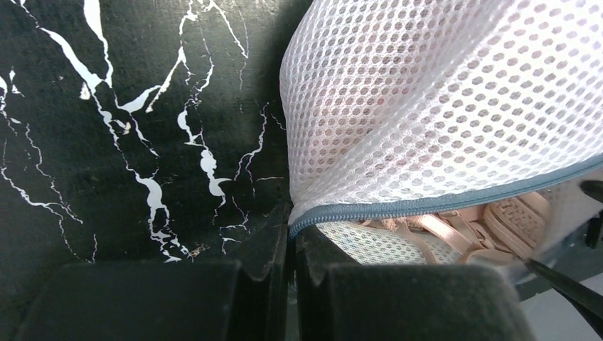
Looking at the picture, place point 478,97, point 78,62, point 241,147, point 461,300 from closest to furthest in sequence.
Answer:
point 461,300, point 478,97, point 78,62, point 241,147

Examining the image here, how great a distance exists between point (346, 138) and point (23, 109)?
0.15 m

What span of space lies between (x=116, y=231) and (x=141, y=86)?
8.0cm

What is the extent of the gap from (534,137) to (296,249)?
74 mm

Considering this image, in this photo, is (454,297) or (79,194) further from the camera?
(79,194)

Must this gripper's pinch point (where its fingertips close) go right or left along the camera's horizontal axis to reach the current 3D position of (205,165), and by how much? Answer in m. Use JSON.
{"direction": "left", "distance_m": 0.048}

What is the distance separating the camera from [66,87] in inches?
5.52

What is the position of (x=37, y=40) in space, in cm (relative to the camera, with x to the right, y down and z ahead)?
(-11.2, -5.8, 13.2)

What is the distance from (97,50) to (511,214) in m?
0.22

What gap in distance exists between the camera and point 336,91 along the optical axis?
10.9 cm

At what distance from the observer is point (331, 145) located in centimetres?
10.9

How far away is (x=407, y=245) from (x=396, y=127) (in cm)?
8.9

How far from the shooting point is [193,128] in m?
0.16

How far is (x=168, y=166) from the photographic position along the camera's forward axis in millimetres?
166

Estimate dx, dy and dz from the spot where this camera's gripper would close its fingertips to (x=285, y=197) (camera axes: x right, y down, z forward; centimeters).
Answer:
(-0.4, -0.3, 4.5)

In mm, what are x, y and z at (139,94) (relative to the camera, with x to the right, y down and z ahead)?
(-78, -39, 151)

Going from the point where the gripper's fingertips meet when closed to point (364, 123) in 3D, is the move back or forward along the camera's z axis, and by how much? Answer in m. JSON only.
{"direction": "back", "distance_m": 0.043}

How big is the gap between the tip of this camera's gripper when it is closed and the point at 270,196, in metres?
0.04

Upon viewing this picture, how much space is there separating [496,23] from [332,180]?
62 mm

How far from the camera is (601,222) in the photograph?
0.32m

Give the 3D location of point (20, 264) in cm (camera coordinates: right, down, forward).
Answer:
(-14.2, 4.7, 15.7)

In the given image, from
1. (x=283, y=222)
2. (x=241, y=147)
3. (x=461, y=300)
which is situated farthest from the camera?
(x=241, y=147)

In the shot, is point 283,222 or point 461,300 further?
point 283,222

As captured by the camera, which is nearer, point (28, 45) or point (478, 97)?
point (478, 97)

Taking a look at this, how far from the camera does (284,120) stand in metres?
0.18

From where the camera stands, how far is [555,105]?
0.266ft

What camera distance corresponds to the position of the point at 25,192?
0.15m
